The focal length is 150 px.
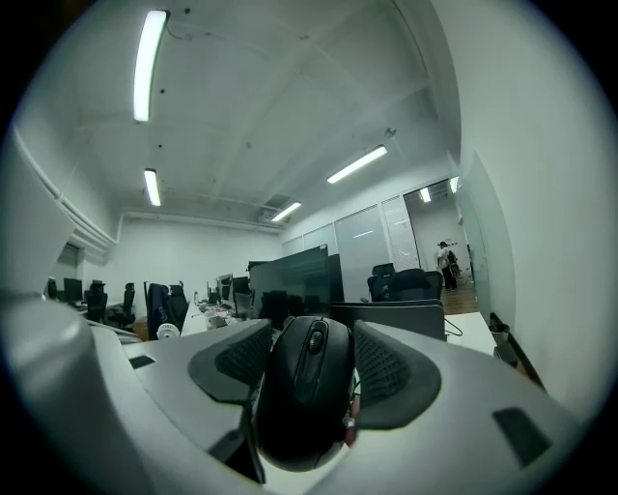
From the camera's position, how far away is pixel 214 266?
452.2cm

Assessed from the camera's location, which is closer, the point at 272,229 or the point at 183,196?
the point at 183,196

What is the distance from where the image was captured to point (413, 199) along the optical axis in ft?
9.76

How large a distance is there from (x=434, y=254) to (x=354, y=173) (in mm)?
2923

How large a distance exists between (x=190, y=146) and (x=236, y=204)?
2854 millimetres

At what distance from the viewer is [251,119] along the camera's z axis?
2.01m

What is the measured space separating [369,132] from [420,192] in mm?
1828

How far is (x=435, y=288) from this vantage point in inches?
43.89

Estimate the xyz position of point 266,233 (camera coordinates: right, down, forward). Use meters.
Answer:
(-1.946, -0.672, 6.085)

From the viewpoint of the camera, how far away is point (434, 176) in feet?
7.77

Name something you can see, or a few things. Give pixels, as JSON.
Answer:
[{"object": "black mouse", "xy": [306, 388]}]

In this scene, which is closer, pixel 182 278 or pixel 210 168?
pixel 210 168

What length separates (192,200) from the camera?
3991 mm

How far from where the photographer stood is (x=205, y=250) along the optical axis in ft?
14.35

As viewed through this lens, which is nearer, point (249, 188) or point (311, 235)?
point (249, 188)

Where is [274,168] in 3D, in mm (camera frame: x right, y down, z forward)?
(-994, -2176, 3606)

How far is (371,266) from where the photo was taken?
340.1cm

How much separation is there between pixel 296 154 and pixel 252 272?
3.38m
